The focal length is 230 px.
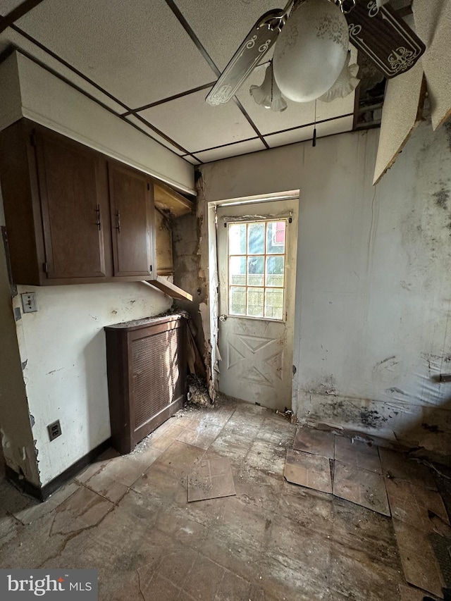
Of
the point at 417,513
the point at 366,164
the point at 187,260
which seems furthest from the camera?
the point at 187,260

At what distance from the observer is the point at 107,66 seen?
1.22 m

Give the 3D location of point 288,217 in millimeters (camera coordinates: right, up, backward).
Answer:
(614, 810, -2277)

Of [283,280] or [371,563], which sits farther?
[283,280]

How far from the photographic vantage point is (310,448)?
2.01m

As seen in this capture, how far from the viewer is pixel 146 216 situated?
1953 millimetres

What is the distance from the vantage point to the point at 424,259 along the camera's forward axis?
1786 mm

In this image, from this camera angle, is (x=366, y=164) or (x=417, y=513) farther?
(x=366, y=164)

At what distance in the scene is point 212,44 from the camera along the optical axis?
3.63 ft

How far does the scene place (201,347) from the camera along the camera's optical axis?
8.97 ft

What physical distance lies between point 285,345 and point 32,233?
2.22 m

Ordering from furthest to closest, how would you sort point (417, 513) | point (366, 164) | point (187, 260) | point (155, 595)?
point (187, 260), point (366, 164), point (417, 513), point (155, 595)

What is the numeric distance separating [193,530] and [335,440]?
1.38 m

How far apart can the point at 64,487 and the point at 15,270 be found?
1.53 metres

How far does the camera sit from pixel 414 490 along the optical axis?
5.32 feet

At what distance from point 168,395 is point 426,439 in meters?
2.27

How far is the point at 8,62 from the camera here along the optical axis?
1.18m

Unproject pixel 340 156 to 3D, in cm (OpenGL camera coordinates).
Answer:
(96, 119, -194)

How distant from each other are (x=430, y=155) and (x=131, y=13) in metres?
2.04

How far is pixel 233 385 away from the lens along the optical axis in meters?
2.78

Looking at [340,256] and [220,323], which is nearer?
[340,256]

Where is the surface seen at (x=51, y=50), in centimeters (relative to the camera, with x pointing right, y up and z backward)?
(-84, 121, -113)

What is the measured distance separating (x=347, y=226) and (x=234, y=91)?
4.78ft
